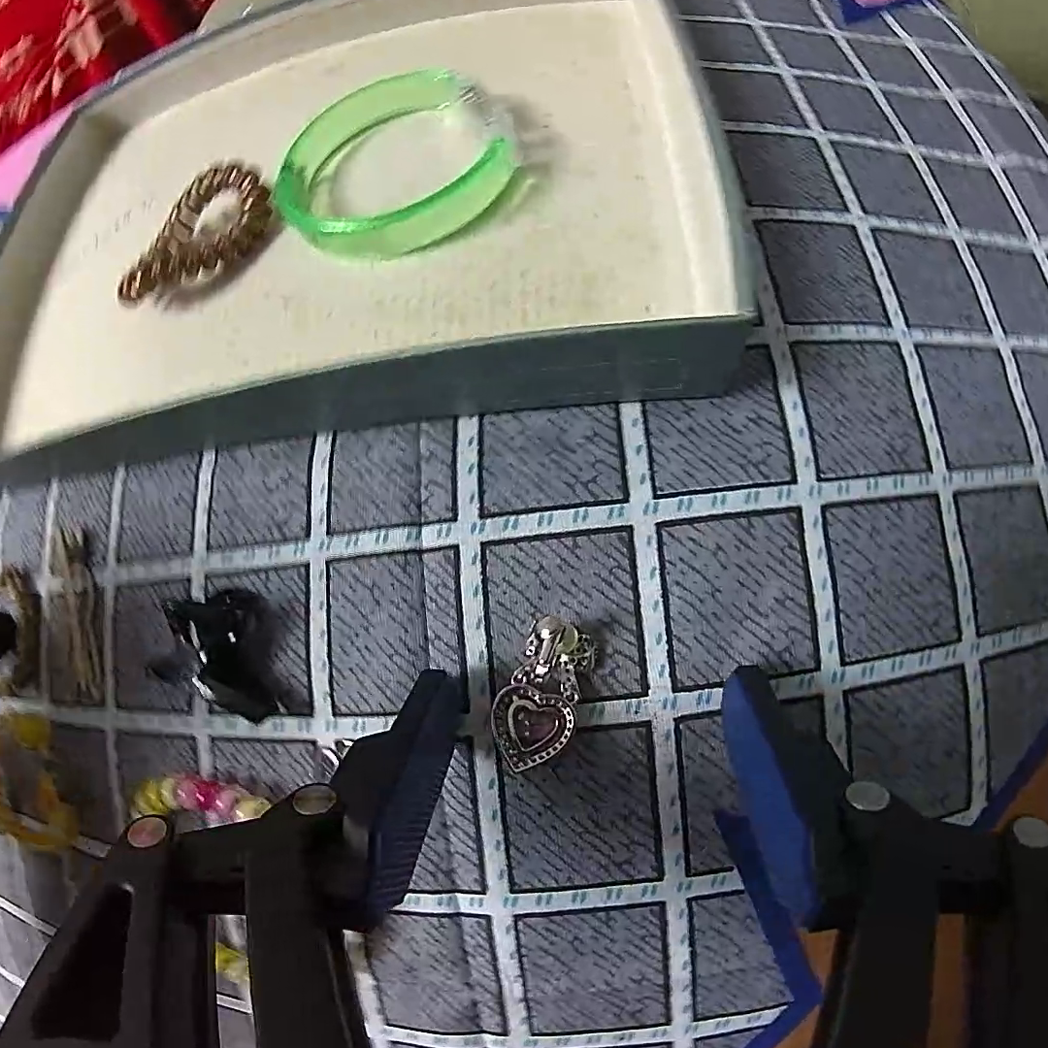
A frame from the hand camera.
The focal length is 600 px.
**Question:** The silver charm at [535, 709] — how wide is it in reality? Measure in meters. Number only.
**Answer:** 0.015

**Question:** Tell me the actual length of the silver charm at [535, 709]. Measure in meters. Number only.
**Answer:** 0.032

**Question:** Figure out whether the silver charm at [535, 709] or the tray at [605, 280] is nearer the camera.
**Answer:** silver charm

